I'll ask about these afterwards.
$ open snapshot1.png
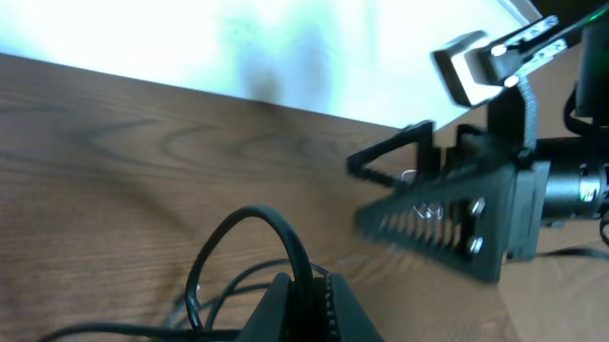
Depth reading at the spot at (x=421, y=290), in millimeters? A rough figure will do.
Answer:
651 millimetres
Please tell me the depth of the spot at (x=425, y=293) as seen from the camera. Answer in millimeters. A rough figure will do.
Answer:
653 millimetres
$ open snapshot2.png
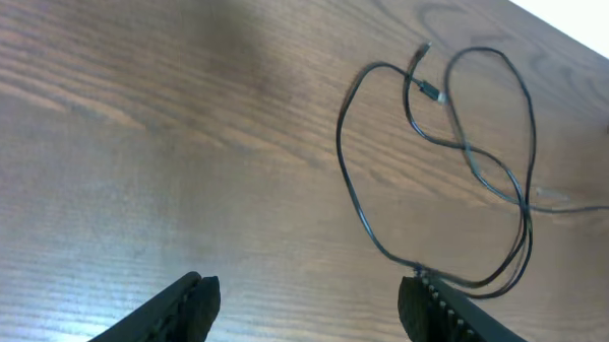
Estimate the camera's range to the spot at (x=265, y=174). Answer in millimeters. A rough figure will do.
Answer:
339 millimetres
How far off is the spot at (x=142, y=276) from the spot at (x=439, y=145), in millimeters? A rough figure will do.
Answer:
377 millimetres
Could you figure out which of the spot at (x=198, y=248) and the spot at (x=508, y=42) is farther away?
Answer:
the spot at (x=508, y=42)
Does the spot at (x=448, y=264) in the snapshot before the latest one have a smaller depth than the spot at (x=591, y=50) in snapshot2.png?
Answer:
yep
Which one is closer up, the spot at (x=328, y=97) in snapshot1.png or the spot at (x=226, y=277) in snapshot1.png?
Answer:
the spot at (x=226, y=277) in snapshot1.png
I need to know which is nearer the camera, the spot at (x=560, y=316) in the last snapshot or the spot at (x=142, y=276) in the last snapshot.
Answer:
the spot at (x=142, y=276) in the last snapshot
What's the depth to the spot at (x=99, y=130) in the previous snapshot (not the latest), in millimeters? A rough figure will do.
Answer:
406 millimetres
